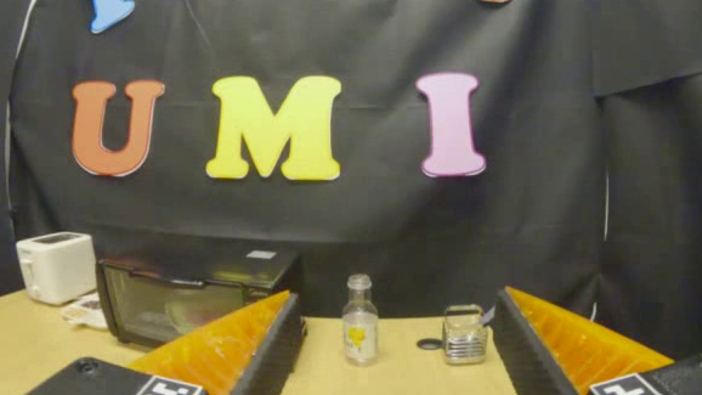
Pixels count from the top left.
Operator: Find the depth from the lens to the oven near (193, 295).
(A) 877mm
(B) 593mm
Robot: (B) 593mm
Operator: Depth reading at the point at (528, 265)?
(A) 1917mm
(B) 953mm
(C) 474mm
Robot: (B) 953mm
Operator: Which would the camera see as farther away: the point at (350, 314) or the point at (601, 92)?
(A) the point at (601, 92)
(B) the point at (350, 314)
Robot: (A) the point at (601, 92)
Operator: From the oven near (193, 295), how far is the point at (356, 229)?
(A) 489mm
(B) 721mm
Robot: (A) 489mm
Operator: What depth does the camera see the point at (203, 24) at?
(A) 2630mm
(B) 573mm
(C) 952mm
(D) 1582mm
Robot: (C) 952mm
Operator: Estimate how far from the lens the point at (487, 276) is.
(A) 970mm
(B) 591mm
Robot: (A) 970mm
